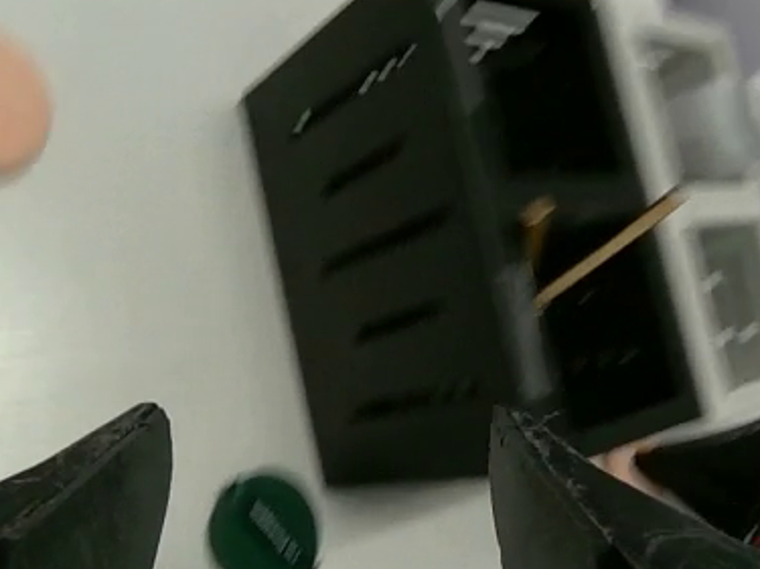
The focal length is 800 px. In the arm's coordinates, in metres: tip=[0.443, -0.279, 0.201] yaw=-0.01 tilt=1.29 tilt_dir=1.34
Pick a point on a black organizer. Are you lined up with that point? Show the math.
Black organizer: pixel (454, 98)
Spot straight below the gripper: (31, 507)
Error right in the image ≈ 0.083 m
Error up in the image ≈ 0.133 m
Image right, in the arm's axes = (cos(yaw), sin(yaw)) = (cos(-0.01), sin(-0.01)) = (1.000, -0.010)
Image up, in the arm's axes = (-sin(yaw), cos(yaw)) = (0.010, 1.000)
Move = error right · image right + error up · image up = 0.083 · (1.000, -0.010) + 0.133 · (0.010, 1.000) = (0.084, 0.132) m
Goal = tip + move = (0.443, -0.279) + (0.084, 0.132) = (0.527, -0.147) m
Length of the move = √(0.084² + 0.132²) = 0.156 m
Lined up (within 0.02 m)? 0.156 ≥ 0.02, so no
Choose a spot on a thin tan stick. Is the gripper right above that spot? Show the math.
Thin tan stick: pixel (669, 203)
Spot straight below the gripper: (31, 507)
Error right in the image ≈ 0.183 m
Error up in the image ≈ 0.119 m
Image right, in the arm's axes = (cos(yaw), sin(yaw)) = (cos(-0.01), sin(-0.01)) = (1.000, -0.010)
Image up, in the arm's axes = (-sin(yaw), cos(yaw)) = (0.010, 1.000)
Move = error right · image right + error up · image up = 0.183 · (1.000, -0.010) + 0.119 · (0.010, 1.000) = (0.184, 0.117) m
Goal = tip + move = (0.443, -0.279) + (0.184, 0.117) = (0.627, -0.162) m
Length of the move = √(0.184² + 0.117²) = 0.218 m
Lined up (within 0.02 m)? 0.218 ≥ 0.02, so no
